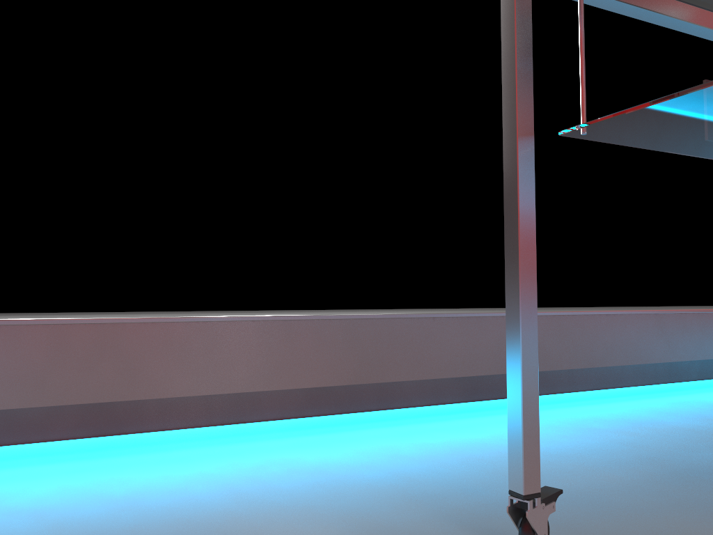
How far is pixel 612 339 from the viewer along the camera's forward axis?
1708 mm

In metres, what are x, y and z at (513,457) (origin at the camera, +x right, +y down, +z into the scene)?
(0.17, 0.21, 0.67)

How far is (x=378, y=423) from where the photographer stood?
1.43 metres

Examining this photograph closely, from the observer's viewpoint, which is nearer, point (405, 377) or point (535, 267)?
point (535, 267)

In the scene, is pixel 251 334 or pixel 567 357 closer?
pixel 251 334

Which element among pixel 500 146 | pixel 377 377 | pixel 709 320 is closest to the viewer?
pixel 377 377

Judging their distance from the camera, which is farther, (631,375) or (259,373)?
(631,375)

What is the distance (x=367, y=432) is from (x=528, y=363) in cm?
73

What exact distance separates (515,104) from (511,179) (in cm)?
8

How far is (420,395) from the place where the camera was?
5.43 ft

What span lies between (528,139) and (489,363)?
0.92 metres

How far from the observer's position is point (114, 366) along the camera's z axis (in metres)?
1.13

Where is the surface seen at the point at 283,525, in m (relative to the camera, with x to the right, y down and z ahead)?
(-0.09, 0.33, 0.78)

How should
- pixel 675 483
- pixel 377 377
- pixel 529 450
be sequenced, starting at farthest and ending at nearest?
1. pixel 377 377
2. pixel 675 483
3. pixel 529 450

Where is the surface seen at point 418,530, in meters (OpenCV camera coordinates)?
(0.08, 0.32, 0.76)

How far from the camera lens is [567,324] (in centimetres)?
163

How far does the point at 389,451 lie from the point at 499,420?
0.41m

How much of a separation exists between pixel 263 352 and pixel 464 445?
1.44ft

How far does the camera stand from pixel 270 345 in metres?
1.27

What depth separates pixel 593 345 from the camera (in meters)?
1.68

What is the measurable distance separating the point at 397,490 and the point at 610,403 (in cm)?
99

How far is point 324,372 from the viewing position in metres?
1.32

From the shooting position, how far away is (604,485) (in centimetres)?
94
